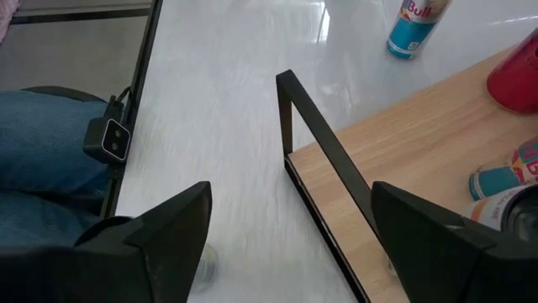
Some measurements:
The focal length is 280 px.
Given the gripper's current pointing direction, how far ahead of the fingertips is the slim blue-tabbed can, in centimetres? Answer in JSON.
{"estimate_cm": 29}
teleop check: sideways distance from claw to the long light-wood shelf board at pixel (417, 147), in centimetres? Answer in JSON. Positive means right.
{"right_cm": 15}
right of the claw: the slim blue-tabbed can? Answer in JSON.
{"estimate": true}
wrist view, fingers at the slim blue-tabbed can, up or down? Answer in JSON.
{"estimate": "up"}
